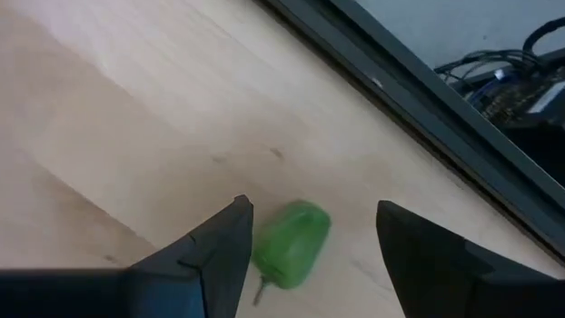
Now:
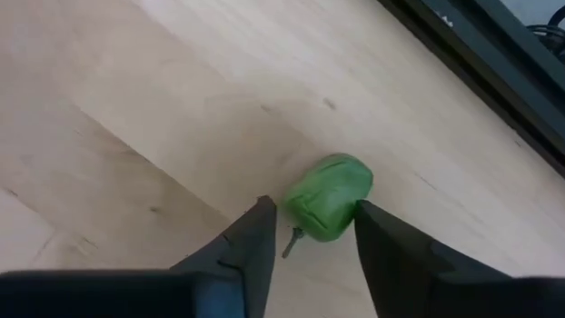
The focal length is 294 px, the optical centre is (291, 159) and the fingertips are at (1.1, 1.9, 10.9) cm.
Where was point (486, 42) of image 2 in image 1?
[413, 99]
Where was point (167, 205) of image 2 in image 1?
[122, 254]
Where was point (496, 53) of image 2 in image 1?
[423, 108]
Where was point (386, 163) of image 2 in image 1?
[340, 211]
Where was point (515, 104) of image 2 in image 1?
[448, 153]
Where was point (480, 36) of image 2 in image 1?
[408, 94]
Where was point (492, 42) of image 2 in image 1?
[419, 99]
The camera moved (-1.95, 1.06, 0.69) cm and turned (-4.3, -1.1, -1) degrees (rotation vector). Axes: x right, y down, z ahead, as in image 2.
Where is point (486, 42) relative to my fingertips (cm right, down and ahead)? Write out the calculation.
Match in image 1: (413, 99)
Lens distortion: small
Without the rotation = (413, 99) rotated by (4.3, 1.1, 1) degrees = (423, 77)
Disparity in x = 423 - 486 = -63 px
Pixels from centre = 423 - 291 = 132 px
Depth = (focal length * move right - pixels from centre * move ahead) / disparity = (294 * (-1.95) - 132 * 0.69) / (-63) = (-573.3 - 91.08) / (-63) = -664.38 / (-63) = 10.5 cm
Right of the camera = (x - centre x) * depth / focal length = (486 - 291) * 10.5 / 294 = 7.0 cm
Down from the camera = (y - centre y) * depth / focal length = (42 - 159) * 10.5 / 294 = -4.2 cm
From the fingertips = (right, down, depth) - fingertips = (7.0, -4.2, 10.5) - (1.1, 1.9, 10.9) = (5.9, -6.1, -0.4) cm
Between the fingers? no
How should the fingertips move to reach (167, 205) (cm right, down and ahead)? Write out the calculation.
Match in image 1: (122, 254)
Lens distortion: small
Without the rotation = (122, 254) rotated by (4.3, 1.1, 1) degrees = (131, 227)
Disparity in x = 131 - 167 = -36 px
Pixels from centre = 131 - 291 = -160 px
Depth = (focal length * move right - pixels from centre * move ahead) / disparity = (294 * (-1.95) - (-160) * 0.69) / (-36) = (-573.3 - (-110.4)) / (-36) = -462.9 / (-36) = 12.9 cm
Right of the camera = (x - centre x) * depth / focal length = (167 - 291) * 12.9 / 294 = -5.4 cm
Down from the camera = (y - centre y) * depth / focal length = (205 - 159) * 12.9 / 294 = 2.0 cm
From the fingertips = (right, down, depth) - fingertips = (-5.4, 2.0, 12.9) - (1.1, 1.9, 10.9) = (-6.5, 0.1, 2.0) cm
Between the fingers? no
